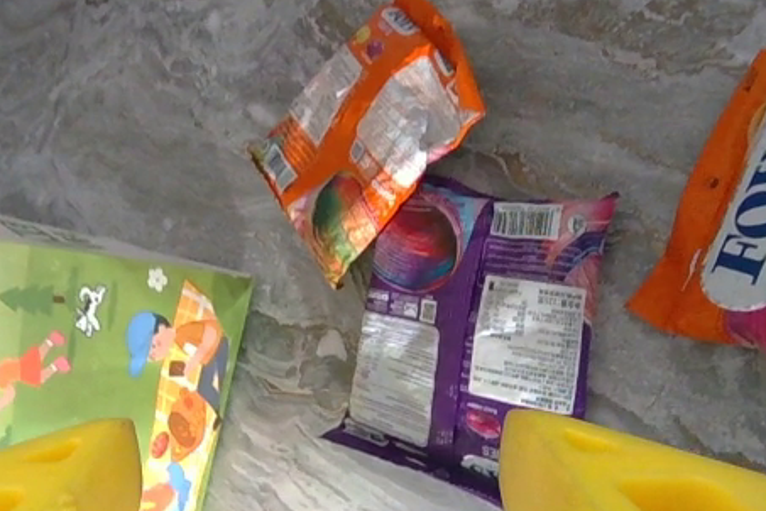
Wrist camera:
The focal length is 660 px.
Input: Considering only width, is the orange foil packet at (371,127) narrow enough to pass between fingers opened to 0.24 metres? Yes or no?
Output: yes
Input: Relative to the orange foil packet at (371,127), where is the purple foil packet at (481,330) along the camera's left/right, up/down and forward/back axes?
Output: right by 0.050 metres, down by 0.105 metres and back by 0.053 metres
